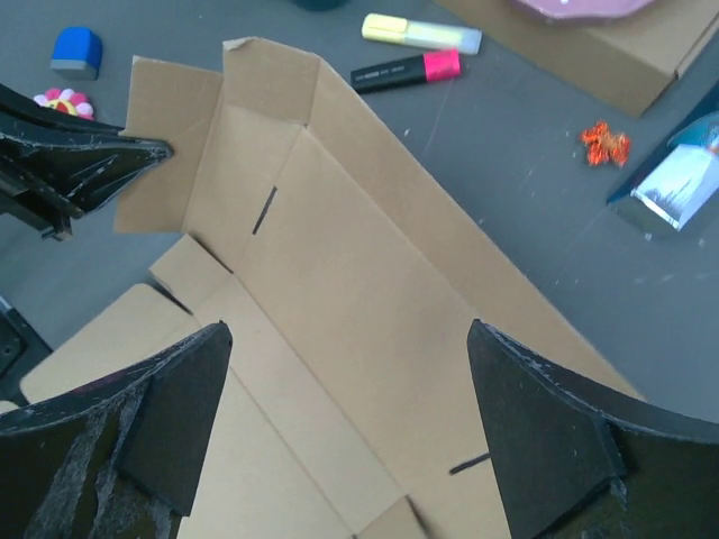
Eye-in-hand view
| range to the box at (627, 61) | 35 centimeters |
| the box at (627, 61) lateral offset | 22 centimeters to the right |
